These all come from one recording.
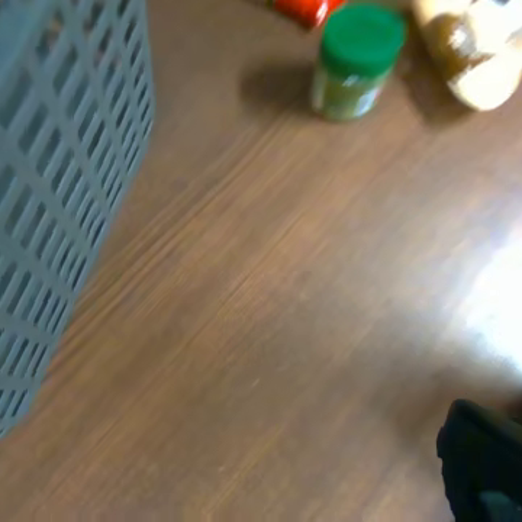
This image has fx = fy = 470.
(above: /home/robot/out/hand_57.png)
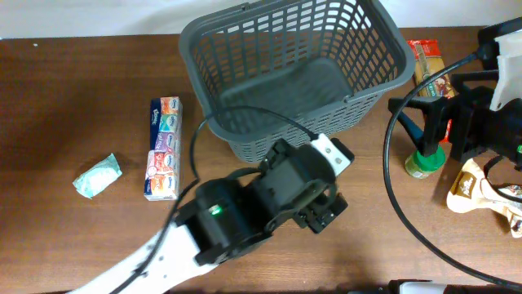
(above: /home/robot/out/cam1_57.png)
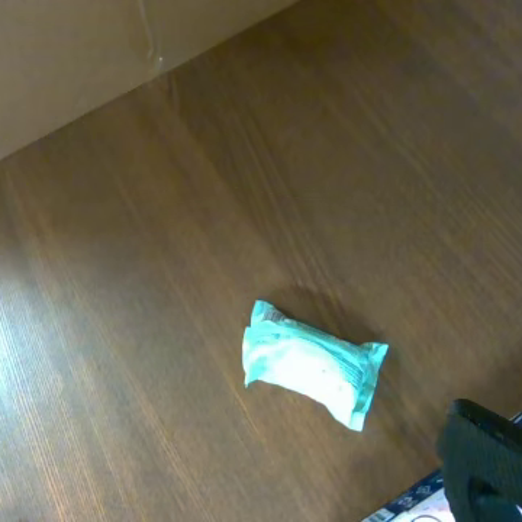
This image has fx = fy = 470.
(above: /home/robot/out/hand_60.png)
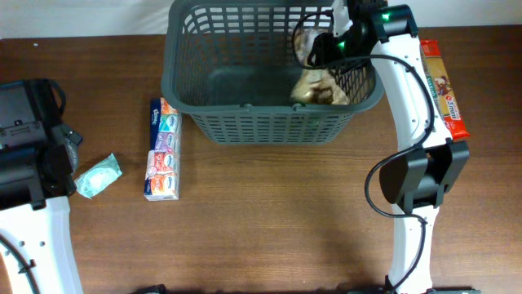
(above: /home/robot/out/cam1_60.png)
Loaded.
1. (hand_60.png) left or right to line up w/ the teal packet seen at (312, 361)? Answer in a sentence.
Relative to the end effector, the teal packet seen at (312, 361) falls on the right.
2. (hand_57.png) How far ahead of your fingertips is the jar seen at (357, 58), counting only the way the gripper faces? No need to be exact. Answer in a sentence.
The approach depth from the fingertips to the jar seen at (357, 58) is about 35 cm.
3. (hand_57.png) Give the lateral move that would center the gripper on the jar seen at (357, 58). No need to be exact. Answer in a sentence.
For the fingers to line up with the jar seen at (357, 58), the hand should shift 12 cm to the right.
